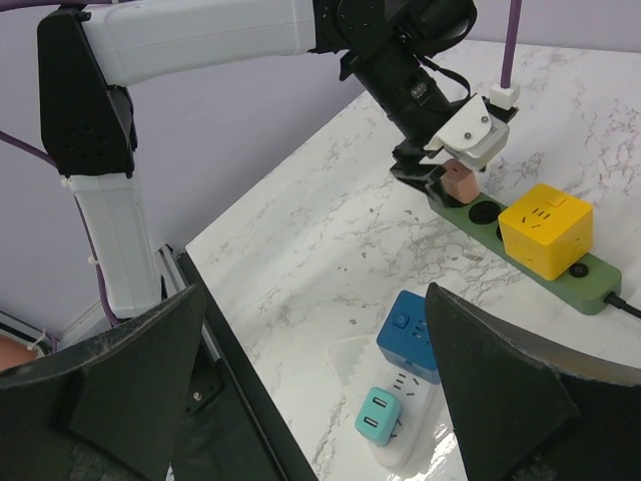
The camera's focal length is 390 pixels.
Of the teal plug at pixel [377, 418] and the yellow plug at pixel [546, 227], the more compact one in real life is the teal plug.
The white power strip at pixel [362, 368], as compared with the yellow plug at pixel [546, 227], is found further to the left in the image.
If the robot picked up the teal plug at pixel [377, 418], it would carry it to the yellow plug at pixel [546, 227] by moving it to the right in the frame.
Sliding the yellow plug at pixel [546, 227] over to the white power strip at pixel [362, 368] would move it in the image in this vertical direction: down.
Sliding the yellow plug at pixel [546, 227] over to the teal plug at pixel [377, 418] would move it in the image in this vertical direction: down.
